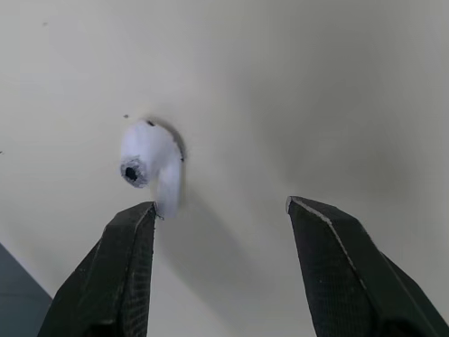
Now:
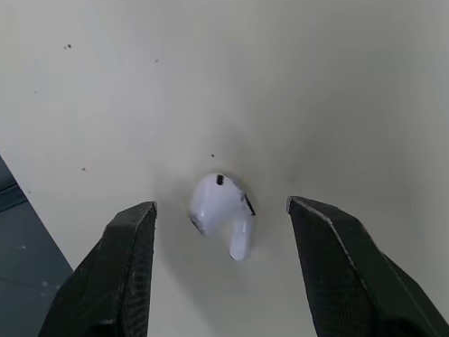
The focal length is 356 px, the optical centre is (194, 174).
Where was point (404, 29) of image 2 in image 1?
out of view
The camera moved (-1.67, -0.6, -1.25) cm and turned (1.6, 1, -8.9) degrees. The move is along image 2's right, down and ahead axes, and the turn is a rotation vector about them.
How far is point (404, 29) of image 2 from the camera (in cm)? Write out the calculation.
Same point in image 1: out of view, so can't triangulate
Estimated depth ≈ 9.1 cm
